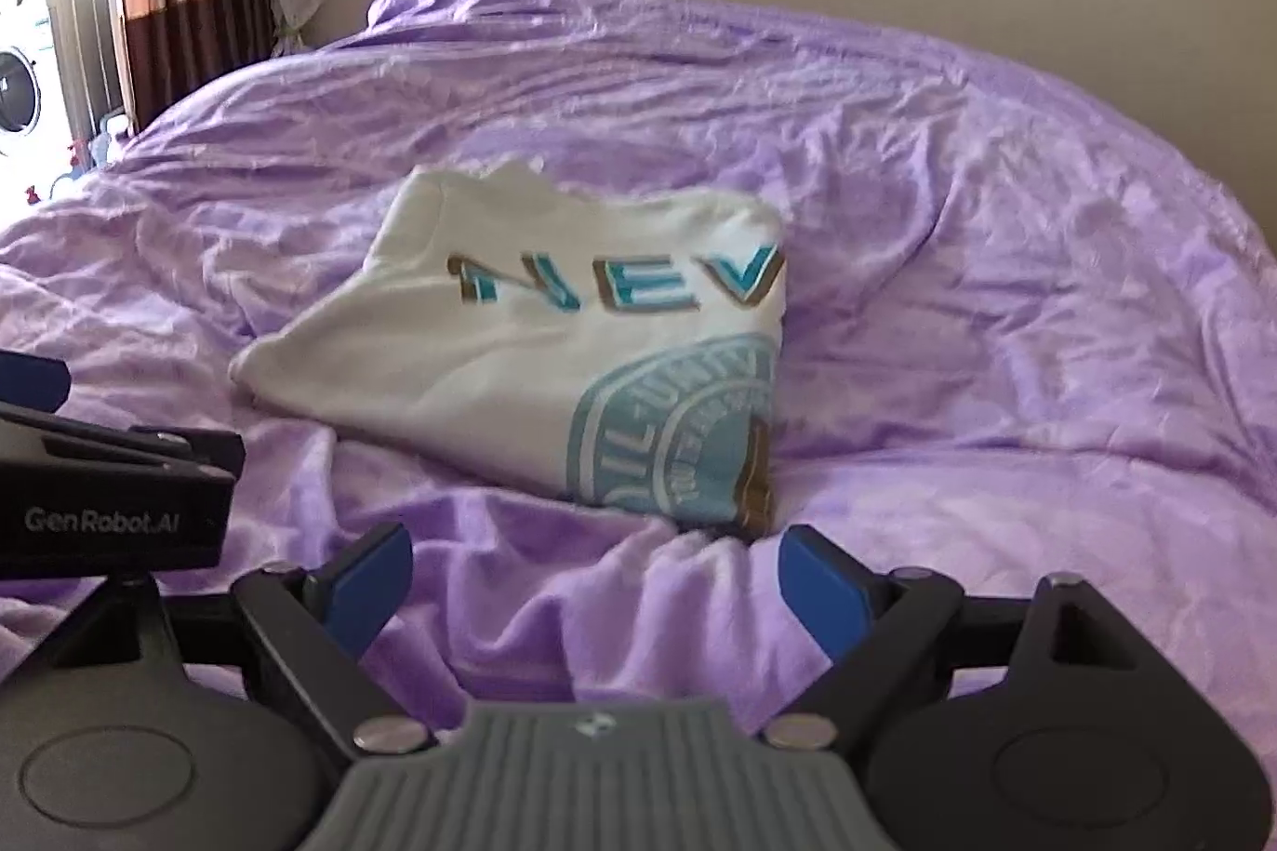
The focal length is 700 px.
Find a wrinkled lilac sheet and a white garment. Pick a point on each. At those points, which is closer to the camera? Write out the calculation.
Wrinkled lilac sheet: at (1048, 352), depth ≈ 42.3 cm
White garment: at (521, 332), depth ≈ 34.9 cm
Comparison: 34.9 < 42.3
Closer to the camera: white garment
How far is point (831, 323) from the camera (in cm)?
43.2
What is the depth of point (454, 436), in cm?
29.2
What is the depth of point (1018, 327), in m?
0.449
